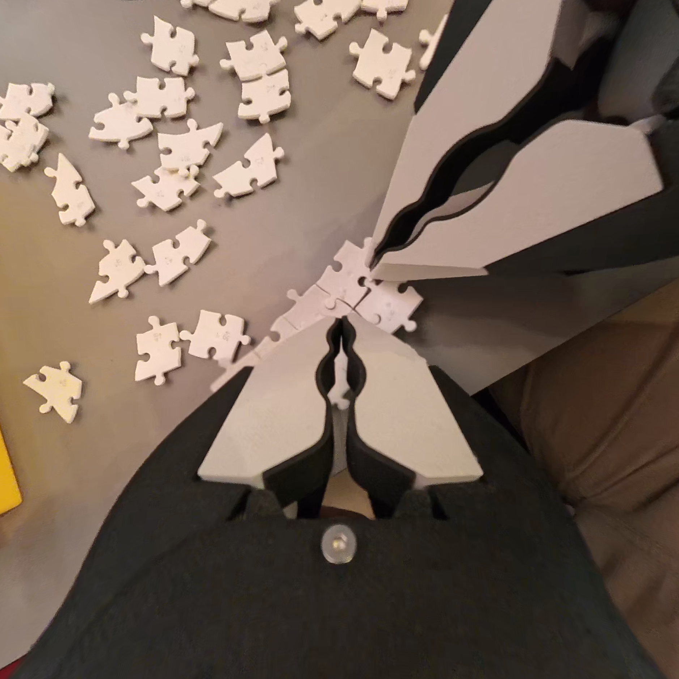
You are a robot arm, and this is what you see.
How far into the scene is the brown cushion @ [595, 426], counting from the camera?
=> 20.4 cm.
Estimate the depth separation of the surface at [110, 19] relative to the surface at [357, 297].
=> 3.3 cm.
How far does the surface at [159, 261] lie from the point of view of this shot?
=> 17.5 cm.
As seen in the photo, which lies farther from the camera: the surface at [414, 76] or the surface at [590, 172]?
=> The surface at [414, 76].
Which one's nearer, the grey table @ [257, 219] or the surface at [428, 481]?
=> The surface at [428, 481].
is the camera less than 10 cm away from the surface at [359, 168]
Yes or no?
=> No.
